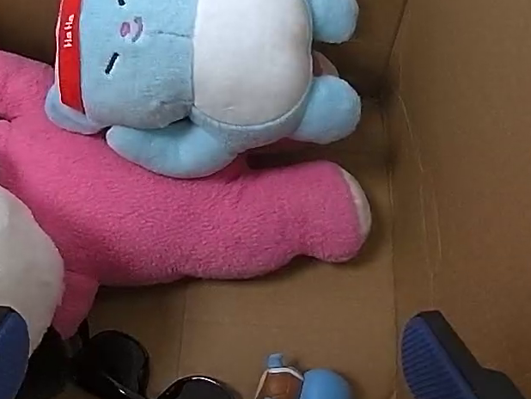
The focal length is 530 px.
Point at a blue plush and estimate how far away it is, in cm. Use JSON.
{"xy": [184, 37], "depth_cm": 30.3}
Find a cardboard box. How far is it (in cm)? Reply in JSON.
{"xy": [522, 154], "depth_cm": 21.2}
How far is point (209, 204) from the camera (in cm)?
36.7
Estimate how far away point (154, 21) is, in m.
0.300
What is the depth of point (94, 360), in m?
0.374
